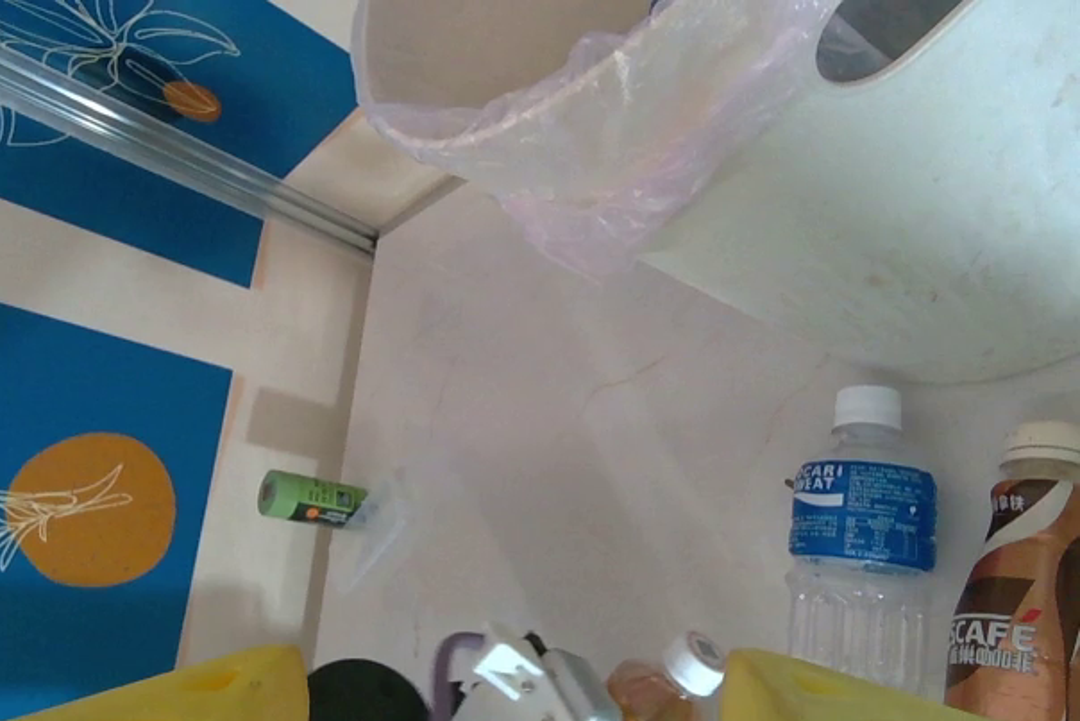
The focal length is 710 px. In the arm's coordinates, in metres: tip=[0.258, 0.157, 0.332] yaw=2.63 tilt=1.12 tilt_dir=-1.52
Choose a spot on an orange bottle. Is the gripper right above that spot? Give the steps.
Orange bottle: pixel (664, 698)
Spot straight below the gripper: (1045, 709)
Gap right in the picture ~ -0.171 m
Gap up in the picture ~ 0.007 m
Picture right, in the arm's axes = (cos(yaw), sin(yaw)) = (cos(2.63), sin(2.63)) = (-0.872, 0.490)
Picture up, in the arm's axes = (-sin(yaw), cos(yaw)) = (-0.490, -0.872)
Move = gap right * picture right + gap up * picture up = -0.171 * (-0.872, 0.490) + 0.007 * (-0.490, -0.872) = (0.146, -0.090) m
Goal = tip + move = (0.258, 0.157) + (0.146, -0.090) = (0.404, 0.067) m
Length of the move = sqrt(0.146**2 + (-0.090)**2) = 0.172 m
Lined up (within 0.02 m)? 0.172 >= 0.02, so no
